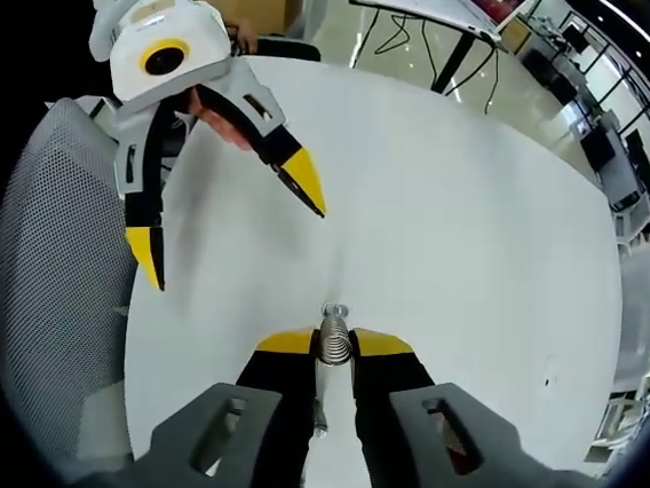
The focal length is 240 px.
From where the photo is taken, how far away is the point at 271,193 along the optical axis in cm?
25.6

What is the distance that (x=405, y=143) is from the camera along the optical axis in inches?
11.96

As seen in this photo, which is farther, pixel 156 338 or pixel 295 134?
pixel 295 134

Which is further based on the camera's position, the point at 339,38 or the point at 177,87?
the point at 339,38

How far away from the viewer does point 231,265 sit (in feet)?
0.739

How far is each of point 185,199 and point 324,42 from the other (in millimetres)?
1892

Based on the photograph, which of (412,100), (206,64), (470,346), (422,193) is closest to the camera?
(206,64)

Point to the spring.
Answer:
(334,339)

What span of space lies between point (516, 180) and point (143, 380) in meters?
0.597

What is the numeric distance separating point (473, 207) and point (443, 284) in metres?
0.124

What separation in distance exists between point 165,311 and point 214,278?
6.5cm

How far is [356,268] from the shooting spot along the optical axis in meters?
0.242

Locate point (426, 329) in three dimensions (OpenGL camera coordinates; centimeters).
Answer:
(10.7, -9.1, -23.1)

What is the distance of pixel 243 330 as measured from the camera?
0.679 feet

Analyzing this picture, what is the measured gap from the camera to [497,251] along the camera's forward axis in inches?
10.90

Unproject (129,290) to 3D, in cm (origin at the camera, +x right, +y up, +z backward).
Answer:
(-23.9, -6.0, -22.3)

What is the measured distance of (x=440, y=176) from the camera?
0.967 feet

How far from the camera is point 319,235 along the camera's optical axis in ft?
0.814

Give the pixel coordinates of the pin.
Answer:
(337, 311)
